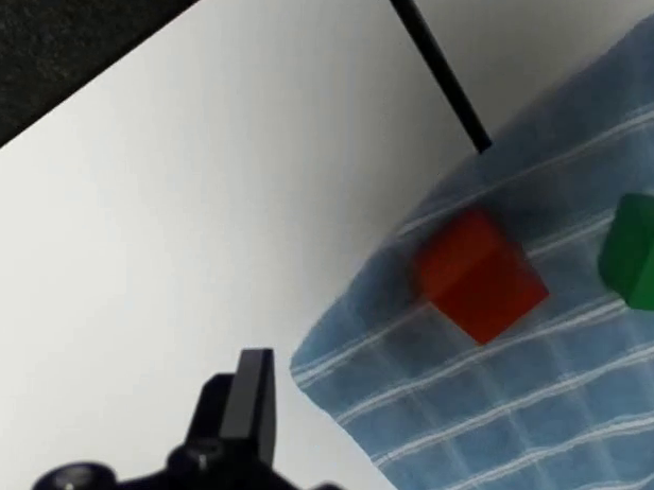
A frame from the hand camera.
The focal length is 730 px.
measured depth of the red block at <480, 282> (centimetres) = 39.9
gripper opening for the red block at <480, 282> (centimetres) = 6.7
